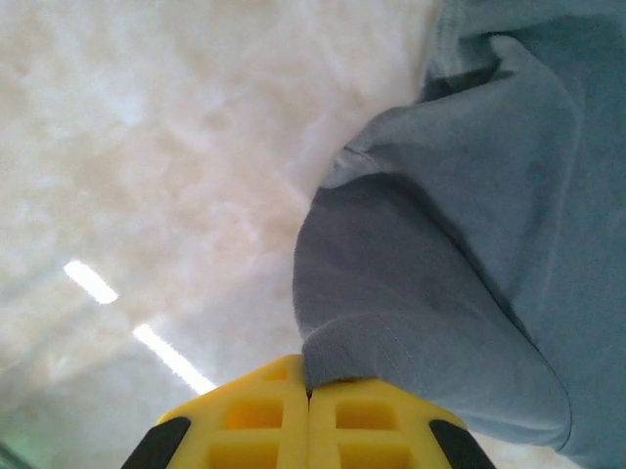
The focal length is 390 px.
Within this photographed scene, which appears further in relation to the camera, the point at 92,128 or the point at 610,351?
the point at 610,351

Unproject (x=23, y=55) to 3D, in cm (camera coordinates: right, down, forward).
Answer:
(-13.8, -9.0, 18.6)

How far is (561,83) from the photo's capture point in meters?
0.236

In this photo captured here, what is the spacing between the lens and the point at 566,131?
240mm

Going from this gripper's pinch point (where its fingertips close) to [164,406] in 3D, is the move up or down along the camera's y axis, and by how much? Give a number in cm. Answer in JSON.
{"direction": "down", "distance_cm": 6.2}

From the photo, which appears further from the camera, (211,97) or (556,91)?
(556,91)

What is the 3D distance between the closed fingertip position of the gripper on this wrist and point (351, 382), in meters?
0.019

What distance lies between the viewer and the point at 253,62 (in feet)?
0.673

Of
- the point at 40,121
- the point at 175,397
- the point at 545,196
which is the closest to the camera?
the point at 40,121

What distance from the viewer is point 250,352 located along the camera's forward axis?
0.732ft

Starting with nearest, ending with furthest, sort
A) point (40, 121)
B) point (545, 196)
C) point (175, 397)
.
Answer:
point (40, 121), point (175, 397), point (545, 196)

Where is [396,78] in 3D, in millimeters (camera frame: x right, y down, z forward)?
(52, -91, 219)

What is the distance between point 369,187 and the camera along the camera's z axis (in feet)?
0.742

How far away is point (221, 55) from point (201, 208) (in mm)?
82

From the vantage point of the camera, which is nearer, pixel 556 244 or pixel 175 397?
pixel 175 397

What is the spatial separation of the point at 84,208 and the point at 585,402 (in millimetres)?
336

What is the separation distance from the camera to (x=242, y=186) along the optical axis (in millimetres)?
212

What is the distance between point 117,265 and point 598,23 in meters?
0.313

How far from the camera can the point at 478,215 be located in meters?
0.239

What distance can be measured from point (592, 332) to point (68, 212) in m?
0.334

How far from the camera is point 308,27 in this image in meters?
0.208

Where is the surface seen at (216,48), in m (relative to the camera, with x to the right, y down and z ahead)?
(-0.047, -0.100, 0.201)

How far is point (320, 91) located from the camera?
213mm

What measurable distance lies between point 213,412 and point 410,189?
0.192 m

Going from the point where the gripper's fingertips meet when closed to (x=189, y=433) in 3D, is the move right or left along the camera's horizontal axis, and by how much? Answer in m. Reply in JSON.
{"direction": "left", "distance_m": 0.019}

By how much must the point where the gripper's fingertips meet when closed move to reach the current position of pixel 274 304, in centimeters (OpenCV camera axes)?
(-1.9, 0.4, 12.8)
